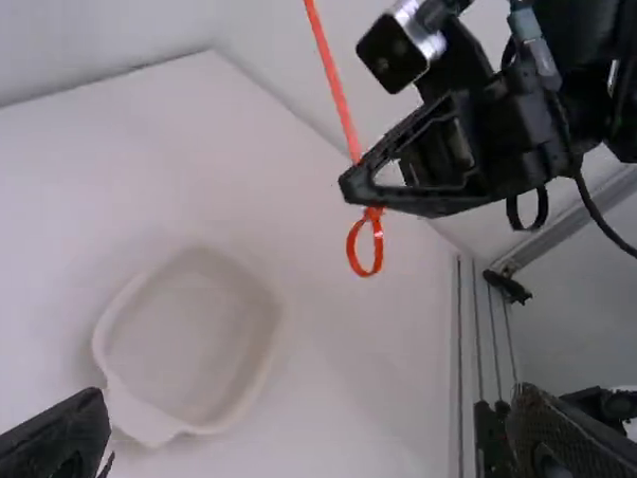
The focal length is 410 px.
Would the gripper still be short of the dish near [103, 338] after advancing 500 mm in the direction it points?
no

How far does the dish near [103, 338] sit to either side of the jaws (mm)? Just the number. Count right as positive.
-160

